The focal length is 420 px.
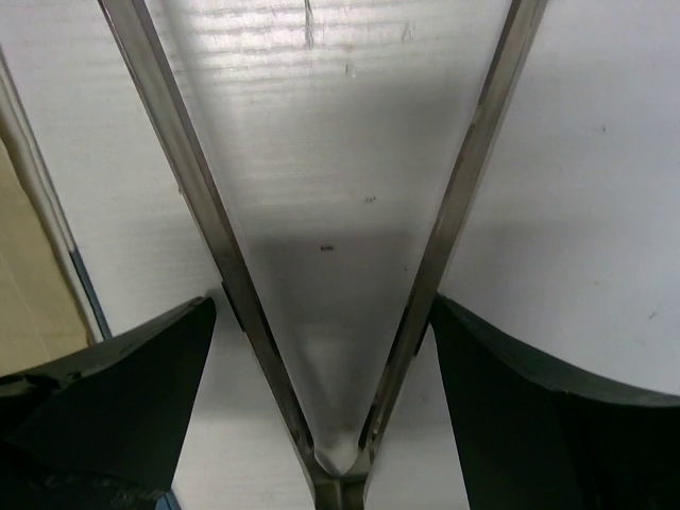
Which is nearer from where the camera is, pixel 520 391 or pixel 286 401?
pixel 520 391

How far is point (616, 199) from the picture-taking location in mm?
134

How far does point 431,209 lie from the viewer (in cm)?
13.6

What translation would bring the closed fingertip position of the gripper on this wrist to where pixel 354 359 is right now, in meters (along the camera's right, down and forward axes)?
(0.012, 0.021, 0.010)

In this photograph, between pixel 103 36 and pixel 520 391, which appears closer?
pixel 520 391

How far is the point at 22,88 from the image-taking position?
0.122 m

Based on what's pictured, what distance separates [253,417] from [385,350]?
0.204 ft

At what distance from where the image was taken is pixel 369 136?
0.127 m

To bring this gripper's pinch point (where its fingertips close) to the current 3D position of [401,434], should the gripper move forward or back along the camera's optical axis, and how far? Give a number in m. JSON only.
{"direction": "forward", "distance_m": 0.024}

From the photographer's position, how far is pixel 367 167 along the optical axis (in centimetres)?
13.1

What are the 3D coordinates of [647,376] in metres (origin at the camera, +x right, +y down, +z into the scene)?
(0.120, 0.045, 0.161)

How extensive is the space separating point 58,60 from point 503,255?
0.493 ft

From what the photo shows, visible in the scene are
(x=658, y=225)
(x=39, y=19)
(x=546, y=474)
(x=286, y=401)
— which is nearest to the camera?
(x=546, y=474)

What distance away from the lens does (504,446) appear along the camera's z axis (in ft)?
0.285

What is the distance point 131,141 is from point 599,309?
16.9 centimetres

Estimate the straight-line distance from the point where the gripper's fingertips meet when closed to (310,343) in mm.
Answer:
17

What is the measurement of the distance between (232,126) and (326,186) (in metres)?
0.034

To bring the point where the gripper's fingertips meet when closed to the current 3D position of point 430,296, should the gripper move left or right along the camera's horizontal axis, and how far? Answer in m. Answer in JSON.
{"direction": "right", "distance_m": 0.039}

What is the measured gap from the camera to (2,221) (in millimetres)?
134

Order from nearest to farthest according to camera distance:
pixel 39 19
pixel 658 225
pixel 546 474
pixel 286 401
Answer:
pixel 546 474
pixel 39 19
pixel 658 225
pixel 286 401

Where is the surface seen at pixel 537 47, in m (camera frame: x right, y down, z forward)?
(0.056, -0.061, 0.117)

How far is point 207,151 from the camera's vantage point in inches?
5.09

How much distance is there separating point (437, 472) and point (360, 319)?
85 millimetres

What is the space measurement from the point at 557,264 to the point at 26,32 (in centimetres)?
17.8

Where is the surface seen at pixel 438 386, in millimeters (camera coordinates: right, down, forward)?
(39, 49, 163)

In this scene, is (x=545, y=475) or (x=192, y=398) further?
(x=192, y=398)

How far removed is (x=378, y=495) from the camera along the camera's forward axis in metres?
0.188
